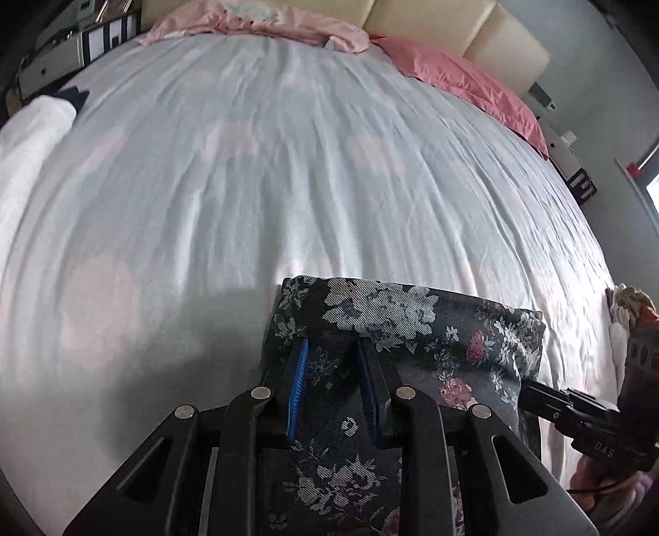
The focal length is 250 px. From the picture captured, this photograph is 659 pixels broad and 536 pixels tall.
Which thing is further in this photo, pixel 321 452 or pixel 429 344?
pixel 429 344

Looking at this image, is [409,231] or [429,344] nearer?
[429,344]

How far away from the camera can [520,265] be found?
23.3 centimetres

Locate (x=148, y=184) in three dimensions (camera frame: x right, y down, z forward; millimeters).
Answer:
(-138, -73, 148)

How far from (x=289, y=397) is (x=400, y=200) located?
0.624 feet

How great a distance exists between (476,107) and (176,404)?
3.049 ft

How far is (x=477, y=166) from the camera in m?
0.31

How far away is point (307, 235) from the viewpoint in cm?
16.6

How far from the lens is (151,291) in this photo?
121 mm

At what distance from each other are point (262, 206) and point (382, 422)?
15.0cm

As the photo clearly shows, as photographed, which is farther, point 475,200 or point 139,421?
point 475,200

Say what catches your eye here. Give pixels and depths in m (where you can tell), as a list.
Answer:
- beige padded headboard [453, 24]
- white folded cloth [29, 139]
- bed [288, 164]: 0.191 m

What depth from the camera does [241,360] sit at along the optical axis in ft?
0.40

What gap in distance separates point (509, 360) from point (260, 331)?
145 mm

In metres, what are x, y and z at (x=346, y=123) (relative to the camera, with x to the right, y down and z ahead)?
(0.019, -0.175, 0.247)

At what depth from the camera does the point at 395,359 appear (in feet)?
0.36

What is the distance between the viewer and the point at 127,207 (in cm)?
13.6

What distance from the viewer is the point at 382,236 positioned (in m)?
0.18
